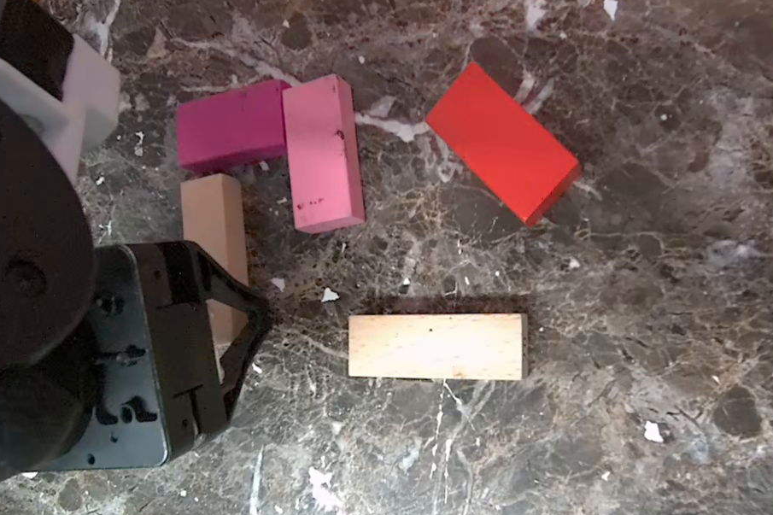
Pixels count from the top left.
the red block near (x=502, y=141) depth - 229 mm.
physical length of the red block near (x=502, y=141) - 62 mm.
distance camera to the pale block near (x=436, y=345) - 236 mm.
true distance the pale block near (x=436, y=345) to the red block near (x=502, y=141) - 81 mm.
